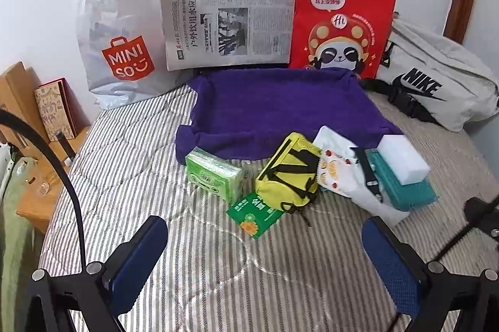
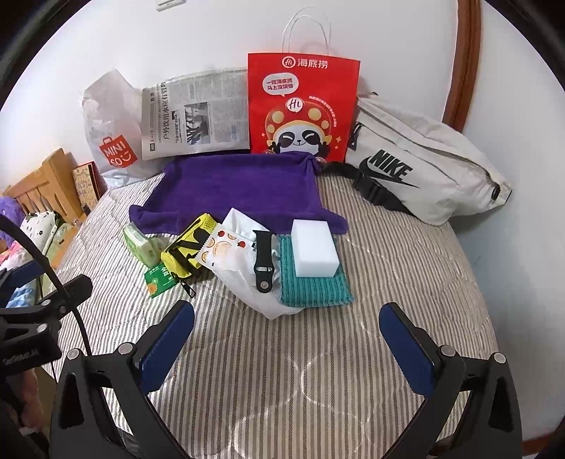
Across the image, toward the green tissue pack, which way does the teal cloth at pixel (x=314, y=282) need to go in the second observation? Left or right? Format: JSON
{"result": "left"}
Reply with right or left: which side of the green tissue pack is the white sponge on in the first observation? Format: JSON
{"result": "right"}
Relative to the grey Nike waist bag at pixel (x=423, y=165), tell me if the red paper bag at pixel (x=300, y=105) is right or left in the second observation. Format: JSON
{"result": "left"}
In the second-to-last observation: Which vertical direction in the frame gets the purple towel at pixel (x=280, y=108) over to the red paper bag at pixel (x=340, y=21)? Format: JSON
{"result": "up"}
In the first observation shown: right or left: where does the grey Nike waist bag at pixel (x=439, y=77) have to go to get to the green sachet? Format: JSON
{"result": "left"}
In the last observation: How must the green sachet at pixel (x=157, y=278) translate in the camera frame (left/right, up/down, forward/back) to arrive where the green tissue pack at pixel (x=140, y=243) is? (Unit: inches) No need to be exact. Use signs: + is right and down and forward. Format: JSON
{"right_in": -1, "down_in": -2, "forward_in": -1}
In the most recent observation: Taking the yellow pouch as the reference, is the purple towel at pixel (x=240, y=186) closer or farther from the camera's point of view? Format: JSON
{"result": "farther"}
